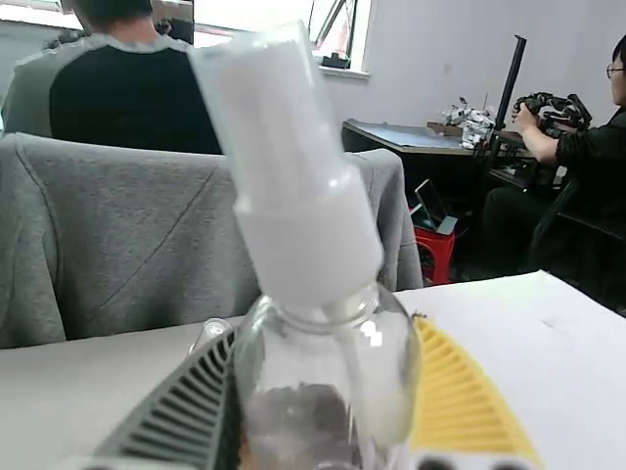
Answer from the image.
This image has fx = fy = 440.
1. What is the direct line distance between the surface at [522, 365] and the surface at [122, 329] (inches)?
19.0 in
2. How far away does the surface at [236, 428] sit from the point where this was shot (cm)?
13.1 cm
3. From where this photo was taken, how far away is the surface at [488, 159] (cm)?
189.0 cm
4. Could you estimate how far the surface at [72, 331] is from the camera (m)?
0.533 m
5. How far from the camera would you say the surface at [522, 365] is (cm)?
51.9 cm
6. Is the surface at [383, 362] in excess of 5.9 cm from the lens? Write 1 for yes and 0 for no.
1
